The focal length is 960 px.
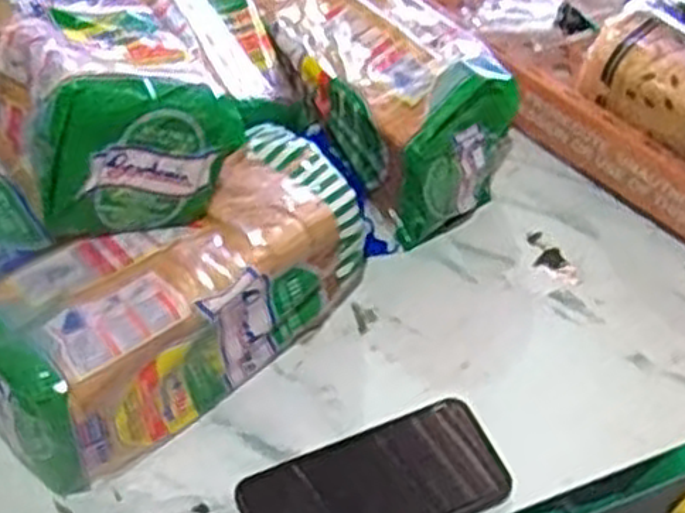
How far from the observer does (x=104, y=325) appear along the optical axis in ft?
1.890

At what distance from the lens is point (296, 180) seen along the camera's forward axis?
2.228 feet

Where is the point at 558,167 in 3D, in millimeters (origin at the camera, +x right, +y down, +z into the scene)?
(181, -75, 821)

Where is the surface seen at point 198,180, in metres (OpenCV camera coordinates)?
(-0.095, -0.050, 0.638)

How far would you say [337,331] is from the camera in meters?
0.713

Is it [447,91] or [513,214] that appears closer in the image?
[447,91]

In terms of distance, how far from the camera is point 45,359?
55.1cm

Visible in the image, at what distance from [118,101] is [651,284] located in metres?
0.421

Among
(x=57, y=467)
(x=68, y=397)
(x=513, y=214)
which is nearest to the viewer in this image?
(x=68, y=397)

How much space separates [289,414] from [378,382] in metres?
0.068

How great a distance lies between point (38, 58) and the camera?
0.590 meters

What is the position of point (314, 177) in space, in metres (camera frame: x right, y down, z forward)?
(-0.020, -0.056, 0.682)

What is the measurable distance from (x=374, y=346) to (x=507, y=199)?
188 millimetres

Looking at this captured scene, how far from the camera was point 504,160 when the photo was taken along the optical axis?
0.821 meters

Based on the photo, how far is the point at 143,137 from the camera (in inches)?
23.20

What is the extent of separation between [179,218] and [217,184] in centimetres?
3.5

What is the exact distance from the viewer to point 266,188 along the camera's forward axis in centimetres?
67.4

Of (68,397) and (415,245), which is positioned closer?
(68,397)

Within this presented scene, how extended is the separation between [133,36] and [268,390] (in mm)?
260

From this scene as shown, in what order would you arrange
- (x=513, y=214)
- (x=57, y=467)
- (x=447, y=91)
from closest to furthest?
(x=57, y=467), (x=447, y=91), (x=513, y=214)

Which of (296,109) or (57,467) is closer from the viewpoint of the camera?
(57,467)

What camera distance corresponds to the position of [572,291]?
0.734 metres

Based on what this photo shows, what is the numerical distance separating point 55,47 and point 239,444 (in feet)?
0.928
